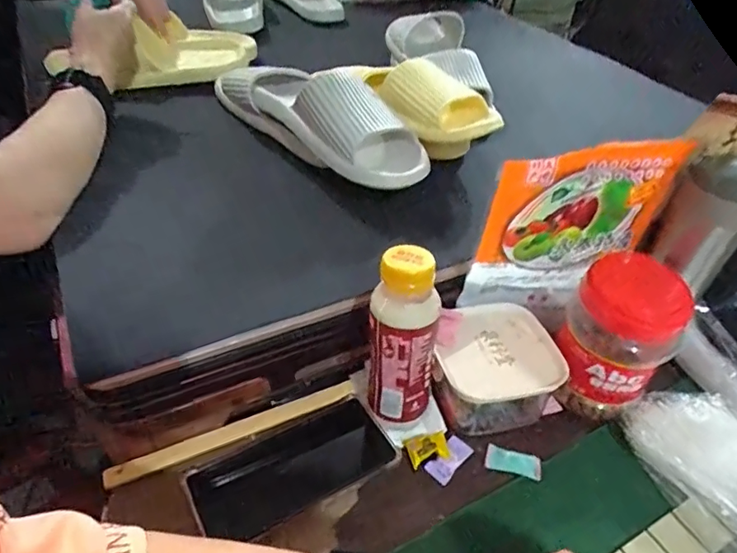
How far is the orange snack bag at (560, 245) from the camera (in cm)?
46.3
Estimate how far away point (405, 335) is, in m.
0.399
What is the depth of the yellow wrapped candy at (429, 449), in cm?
45.0
